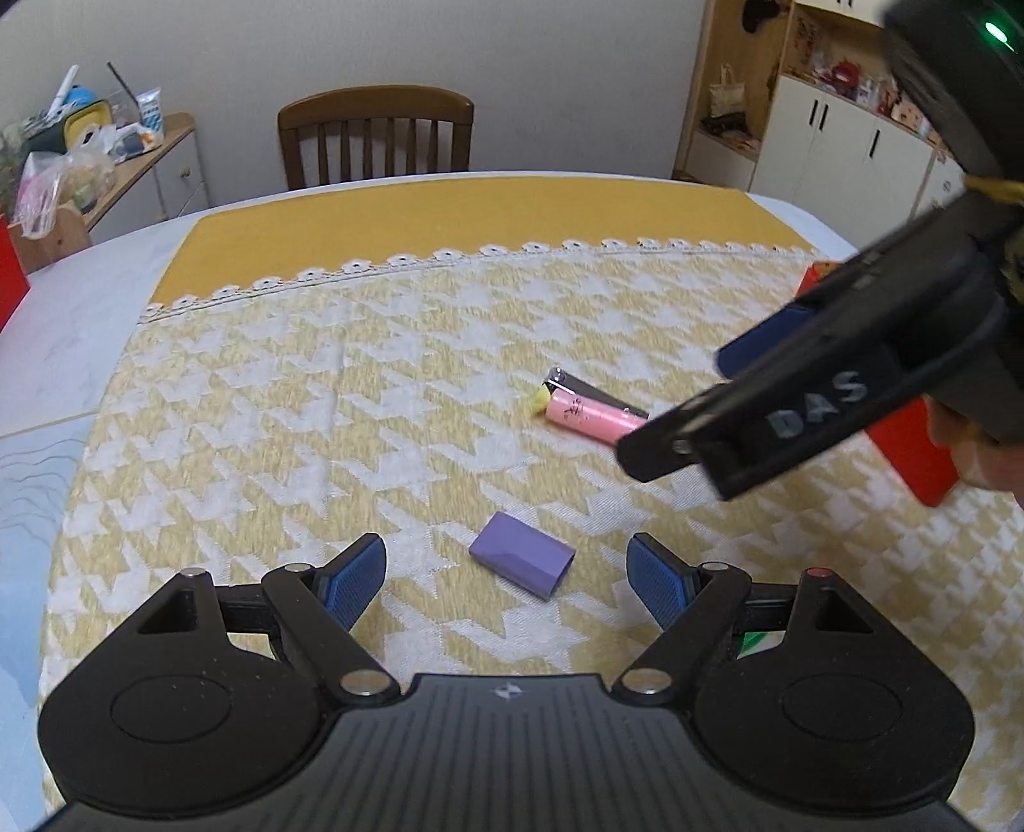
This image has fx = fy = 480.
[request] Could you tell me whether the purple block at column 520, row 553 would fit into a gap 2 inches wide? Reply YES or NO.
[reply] YES
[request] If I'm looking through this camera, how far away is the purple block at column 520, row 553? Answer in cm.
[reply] Approximately 17 centimetres.
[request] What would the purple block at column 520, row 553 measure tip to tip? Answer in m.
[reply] It measures roughly 0.04 metres.
